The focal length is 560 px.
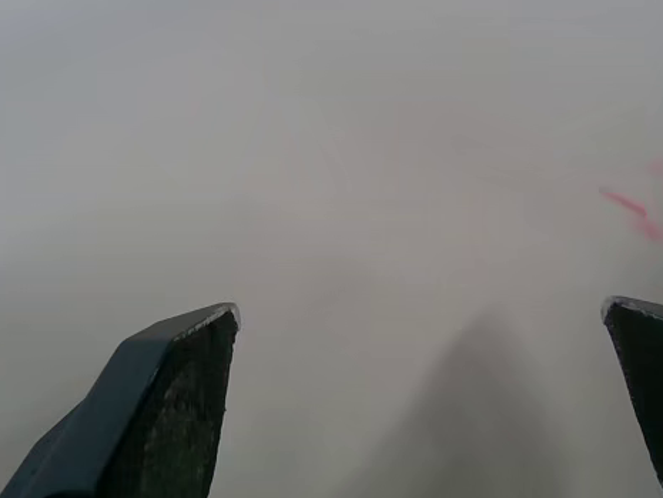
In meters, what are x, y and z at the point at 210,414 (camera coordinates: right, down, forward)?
(-0.018, 0.025, 0.087)

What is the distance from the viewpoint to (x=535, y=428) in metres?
0.11

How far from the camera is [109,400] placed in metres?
0.06

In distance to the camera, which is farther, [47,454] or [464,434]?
[464,434]

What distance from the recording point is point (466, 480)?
108 mm

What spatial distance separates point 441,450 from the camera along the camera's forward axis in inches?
4.43

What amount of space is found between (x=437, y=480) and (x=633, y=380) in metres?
0.04

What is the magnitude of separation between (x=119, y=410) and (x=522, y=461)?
0.08 metres

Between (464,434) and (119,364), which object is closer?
(119,364)

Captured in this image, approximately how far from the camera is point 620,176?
168mm

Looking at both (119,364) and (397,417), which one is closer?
(119,364)

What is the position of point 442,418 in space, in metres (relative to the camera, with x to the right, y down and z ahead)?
(0.024, 0.036, 0.117)

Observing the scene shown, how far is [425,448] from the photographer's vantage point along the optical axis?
11.3cm

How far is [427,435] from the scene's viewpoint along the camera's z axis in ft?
0.38

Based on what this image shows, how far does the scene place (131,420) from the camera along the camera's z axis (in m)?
0.06

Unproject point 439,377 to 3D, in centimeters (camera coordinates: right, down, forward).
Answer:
(2.4, 2.9, 12.3)

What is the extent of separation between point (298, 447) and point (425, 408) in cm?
2.8

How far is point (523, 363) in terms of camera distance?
12.4cm

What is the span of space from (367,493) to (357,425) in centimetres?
1.4
